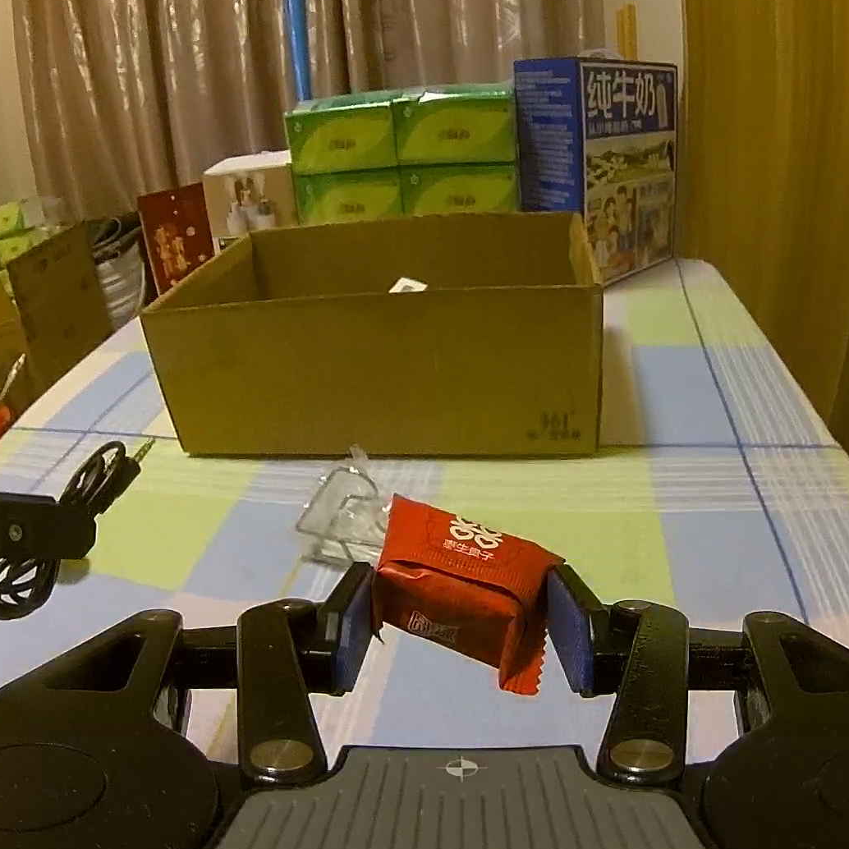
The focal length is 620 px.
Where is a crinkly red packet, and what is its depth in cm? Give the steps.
Pixel: (455, 583)
Endpoints: (447, 645), (488, 529)
Span in the image = √((488 - 447)² + (645 - 529)²) = 123 px
Physical span ≈ 2.8 cm
Distance = focal length × physical span / span in the image = 620 × 2.8 / 123 = 14.1 cm
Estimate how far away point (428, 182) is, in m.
0.658
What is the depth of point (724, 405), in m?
0.479
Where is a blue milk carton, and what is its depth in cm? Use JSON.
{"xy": [596, 124], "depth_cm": 60.0}
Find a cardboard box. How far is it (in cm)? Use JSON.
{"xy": [286, 346], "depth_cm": 40.9}
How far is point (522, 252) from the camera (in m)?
0.564
